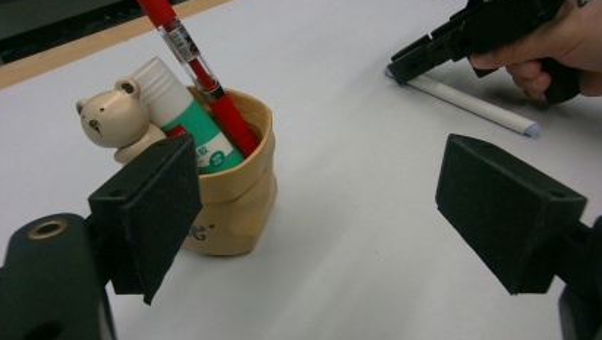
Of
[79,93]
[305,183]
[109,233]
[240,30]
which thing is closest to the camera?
[109,233]

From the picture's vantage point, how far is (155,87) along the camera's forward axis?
14.9 centimetres

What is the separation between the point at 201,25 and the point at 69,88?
0.177 m

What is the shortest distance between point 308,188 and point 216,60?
0.676ft

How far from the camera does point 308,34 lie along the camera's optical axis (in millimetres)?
396

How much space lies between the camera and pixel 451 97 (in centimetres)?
29.6

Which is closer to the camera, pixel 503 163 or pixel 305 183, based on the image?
pixel 503 163

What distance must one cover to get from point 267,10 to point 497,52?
308mm

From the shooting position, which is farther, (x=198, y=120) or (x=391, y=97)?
(x=391, y=97)

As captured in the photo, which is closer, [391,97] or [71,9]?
[391,97]

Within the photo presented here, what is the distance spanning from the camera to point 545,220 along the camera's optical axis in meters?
0.070

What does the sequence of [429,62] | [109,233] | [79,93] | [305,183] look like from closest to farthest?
[109,233]
[305,183]
[429,62]
[79,93]

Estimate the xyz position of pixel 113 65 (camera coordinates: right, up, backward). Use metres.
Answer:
(-0.206, 0.115, -0.343)

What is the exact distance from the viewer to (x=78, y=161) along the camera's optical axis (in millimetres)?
246

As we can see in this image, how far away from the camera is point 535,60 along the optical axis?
258 millimetres

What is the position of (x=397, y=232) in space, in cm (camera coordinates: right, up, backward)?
(6.2, -4.0, -20.6)

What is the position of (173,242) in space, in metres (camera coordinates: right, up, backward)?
(-0.035, -0.020, -0.086)

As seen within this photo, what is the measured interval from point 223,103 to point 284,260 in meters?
0.099

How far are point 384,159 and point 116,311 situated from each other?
0.203m

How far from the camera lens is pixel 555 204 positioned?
2.69 inches

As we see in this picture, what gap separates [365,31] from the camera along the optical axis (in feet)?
1.321

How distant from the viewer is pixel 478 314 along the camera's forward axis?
173 millimetres

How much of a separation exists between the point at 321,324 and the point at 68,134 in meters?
0.260
